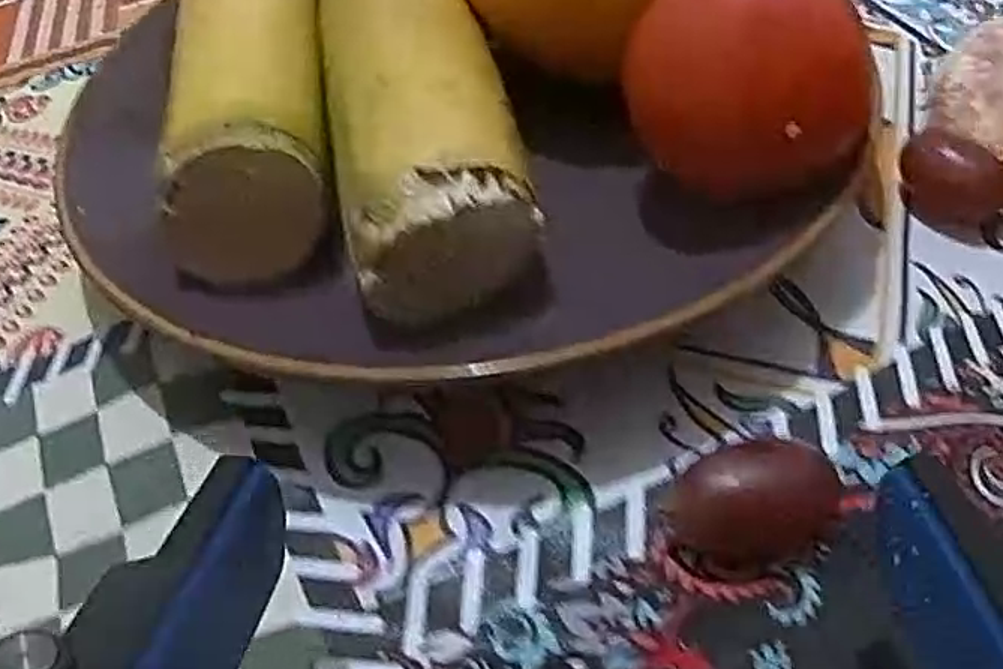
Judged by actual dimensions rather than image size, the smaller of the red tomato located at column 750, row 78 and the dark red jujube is the dark red jujube.
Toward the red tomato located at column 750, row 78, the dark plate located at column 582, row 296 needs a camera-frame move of 3 cm to the right, 4 cm up and 1 cm back.
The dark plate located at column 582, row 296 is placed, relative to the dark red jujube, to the left in this shot.
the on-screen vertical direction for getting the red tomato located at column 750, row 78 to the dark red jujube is down
